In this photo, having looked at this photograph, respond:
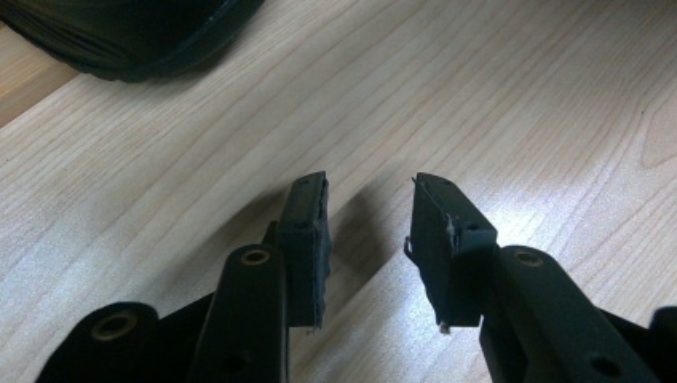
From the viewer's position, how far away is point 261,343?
0.051 metres

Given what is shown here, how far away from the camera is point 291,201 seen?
3.20 inches

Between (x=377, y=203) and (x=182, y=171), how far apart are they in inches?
2.70

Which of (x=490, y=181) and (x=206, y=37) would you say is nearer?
(x=206, y=37)

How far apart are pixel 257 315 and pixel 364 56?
11.0cm

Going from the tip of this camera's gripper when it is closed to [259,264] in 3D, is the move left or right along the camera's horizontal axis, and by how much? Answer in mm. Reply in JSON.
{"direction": "left", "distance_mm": 25}

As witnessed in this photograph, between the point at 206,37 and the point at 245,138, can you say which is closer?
the point at 206,37

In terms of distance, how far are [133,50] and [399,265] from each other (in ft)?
0.341

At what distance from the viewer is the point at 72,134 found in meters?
0.118

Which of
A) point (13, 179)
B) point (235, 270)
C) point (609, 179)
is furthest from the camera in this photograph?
point (609, 179)

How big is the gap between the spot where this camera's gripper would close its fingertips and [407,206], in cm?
1.9

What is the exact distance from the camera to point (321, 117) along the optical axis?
12.8 centimetres

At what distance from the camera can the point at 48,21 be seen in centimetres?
8.9

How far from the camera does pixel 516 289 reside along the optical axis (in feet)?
0.202

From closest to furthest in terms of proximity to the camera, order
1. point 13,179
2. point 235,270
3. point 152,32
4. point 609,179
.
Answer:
point 235,270
point 152,32
point 13,179
point 609,179

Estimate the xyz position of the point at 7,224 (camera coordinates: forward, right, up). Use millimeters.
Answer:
(110, -106, -10)

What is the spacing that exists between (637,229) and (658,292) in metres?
0.024

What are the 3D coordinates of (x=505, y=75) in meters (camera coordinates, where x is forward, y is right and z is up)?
(0.139, 0.067, 0.047)

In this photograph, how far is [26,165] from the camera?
115 millimetres

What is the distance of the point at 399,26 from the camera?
139mm

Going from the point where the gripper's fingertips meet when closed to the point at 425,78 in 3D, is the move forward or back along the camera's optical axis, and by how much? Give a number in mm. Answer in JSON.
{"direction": "forward", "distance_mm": 22}

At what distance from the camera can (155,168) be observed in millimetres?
119

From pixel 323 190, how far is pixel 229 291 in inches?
1.45

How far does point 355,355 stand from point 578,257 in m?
0.089

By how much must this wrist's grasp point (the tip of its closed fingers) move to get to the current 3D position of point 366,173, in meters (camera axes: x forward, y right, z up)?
(0.012, 0.000, 0.014)

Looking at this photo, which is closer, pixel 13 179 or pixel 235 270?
pixel 235 270

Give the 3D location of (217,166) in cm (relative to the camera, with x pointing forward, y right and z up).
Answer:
(12.1, -4.2, 0.9)
